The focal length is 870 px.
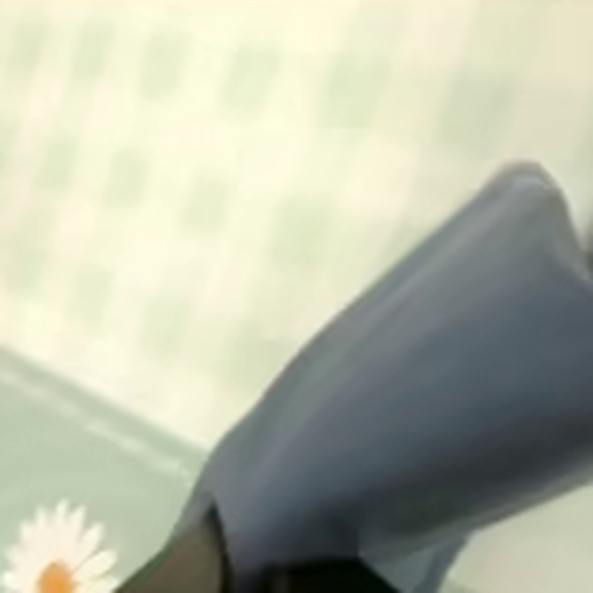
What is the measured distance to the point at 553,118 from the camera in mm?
427

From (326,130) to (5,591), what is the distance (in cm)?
40.3

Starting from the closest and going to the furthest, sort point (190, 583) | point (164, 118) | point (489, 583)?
point (190, 583), point (489, 583), point (164, 118)

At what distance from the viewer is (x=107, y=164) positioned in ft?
1.993

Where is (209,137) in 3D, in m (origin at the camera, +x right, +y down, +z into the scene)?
(-0.056, -0.101, 0.557)

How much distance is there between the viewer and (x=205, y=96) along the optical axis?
21.97 inches

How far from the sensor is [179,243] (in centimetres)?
56.6

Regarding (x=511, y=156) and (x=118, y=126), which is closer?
(x=511, y=156)

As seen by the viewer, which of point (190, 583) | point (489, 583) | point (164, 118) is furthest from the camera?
point (164, 118)

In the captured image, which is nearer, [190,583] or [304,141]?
[190,583]

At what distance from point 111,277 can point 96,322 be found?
0.034m

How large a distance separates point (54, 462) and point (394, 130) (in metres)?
0.333

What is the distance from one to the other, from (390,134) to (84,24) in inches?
10.72

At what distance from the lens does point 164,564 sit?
5.93 inches

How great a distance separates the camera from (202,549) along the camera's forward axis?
0.159 metres

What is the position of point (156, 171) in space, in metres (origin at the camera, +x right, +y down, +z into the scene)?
(-0.093, -0.083, 0.580)

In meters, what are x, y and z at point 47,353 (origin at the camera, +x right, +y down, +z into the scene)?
(-0.184, 0.042, 0.629)

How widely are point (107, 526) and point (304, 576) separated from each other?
44.8 centimetres

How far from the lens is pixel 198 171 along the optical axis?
56.0 centimetres

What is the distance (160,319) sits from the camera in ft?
1.864

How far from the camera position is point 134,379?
575 millimetres

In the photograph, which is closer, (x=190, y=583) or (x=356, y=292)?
(x=190, y=583)

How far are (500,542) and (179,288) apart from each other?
10.12 inches
